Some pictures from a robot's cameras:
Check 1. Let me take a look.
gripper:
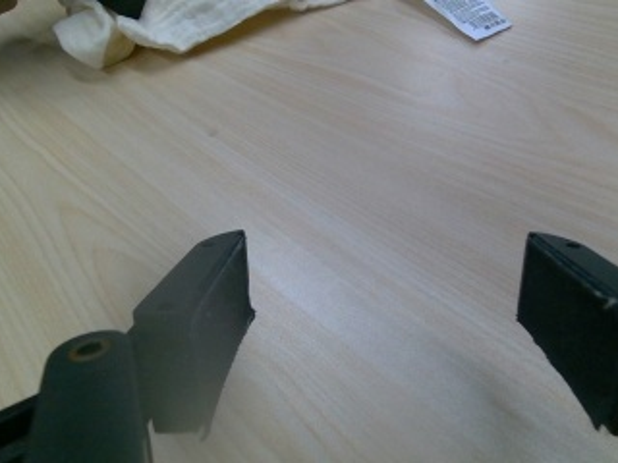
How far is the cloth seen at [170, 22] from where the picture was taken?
About 29.1 centimetres from the camera.
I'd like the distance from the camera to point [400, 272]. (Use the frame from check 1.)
About 15.3 centimetres.
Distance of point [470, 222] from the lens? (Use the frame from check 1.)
15.9 centimetres from the camera.
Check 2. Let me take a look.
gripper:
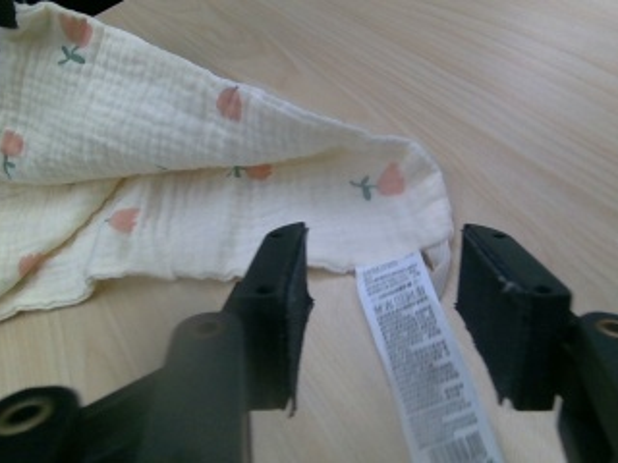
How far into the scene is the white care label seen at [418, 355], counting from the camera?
Its depth is about 15.7 centimetres.
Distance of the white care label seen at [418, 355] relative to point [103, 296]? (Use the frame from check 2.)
They're about 16.1 centimetres apart.
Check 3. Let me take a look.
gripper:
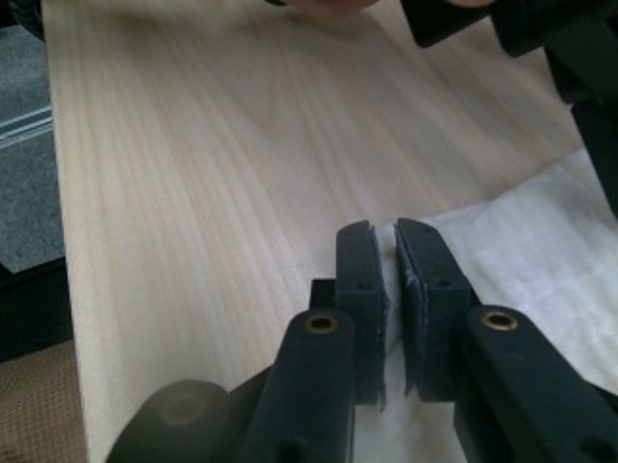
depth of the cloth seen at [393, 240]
10.1 centimetres or so.
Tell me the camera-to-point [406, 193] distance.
I'd estimate 12.7 centimetres.
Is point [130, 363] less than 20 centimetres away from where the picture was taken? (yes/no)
Yes
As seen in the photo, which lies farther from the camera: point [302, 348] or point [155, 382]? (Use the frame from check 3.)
Point [155, 382], I'd say.
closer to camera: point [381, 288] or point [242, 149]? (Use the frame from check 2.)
The nearer one is point [381, 288].
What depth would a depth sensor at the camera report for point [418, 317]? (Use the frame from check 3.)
Roughly 7.6 centimetres from the viewpoint.
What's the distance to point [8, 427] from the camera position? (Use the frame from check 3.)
Roughly 19.4 centimetres.
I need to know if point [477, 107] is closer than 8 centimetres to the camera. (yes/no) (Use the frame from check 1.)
No
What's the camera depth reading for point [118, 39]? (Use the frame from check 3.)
About 18.2 centimetres from the camera.
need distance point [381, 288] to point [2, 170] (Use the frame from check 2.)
approx 22.9 centimetres
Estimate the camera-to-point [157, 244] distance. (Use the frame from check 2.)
Roughly 23.3 centimetres.
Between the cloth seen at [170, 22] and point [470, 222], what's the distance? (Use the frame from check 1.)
Around 24.6 centimetres.
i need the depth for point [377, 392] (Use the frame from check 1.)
About 12.9 centimetres from the camera.
